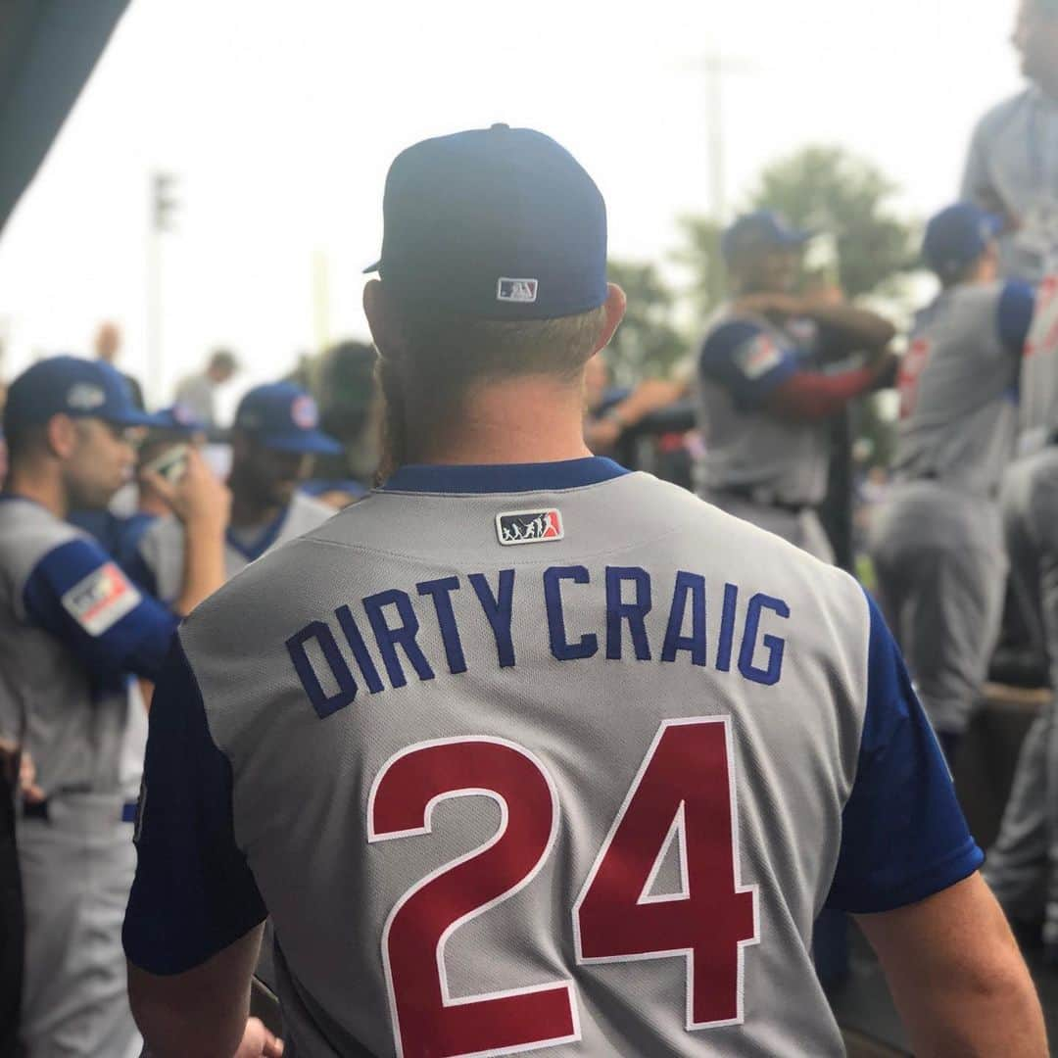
will need to grip the blue baseball cap at column 494, row 226, how wide is it
0.19 m.
How long is the jersey collar at column 504, row 477?
0.20 m.
Checking: how far is the blue baseball cap at column 494, row 226 from my camera right now?
1.82 m.
